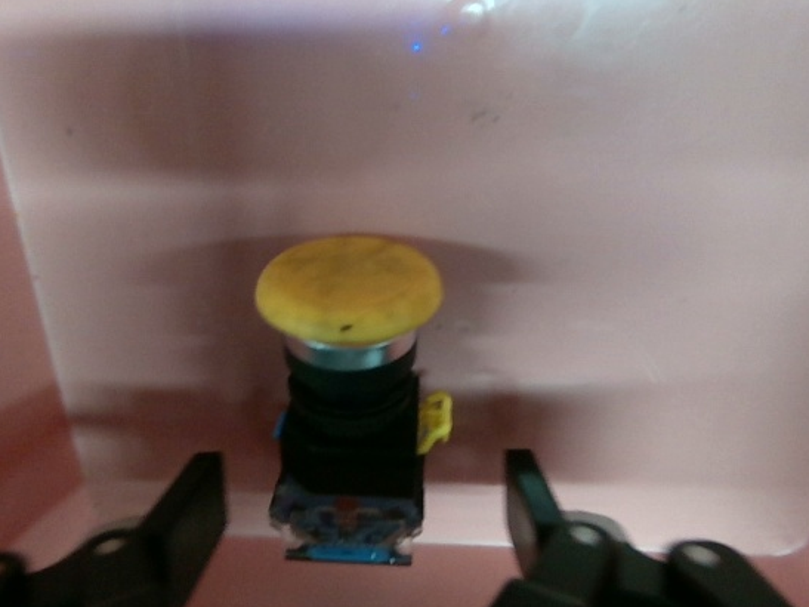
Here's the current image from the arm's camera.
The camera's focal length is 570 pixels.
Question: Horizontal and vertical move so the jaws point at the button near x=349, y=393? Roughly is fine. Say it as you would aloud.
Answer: Zero centimetres to the left and four centimetres up

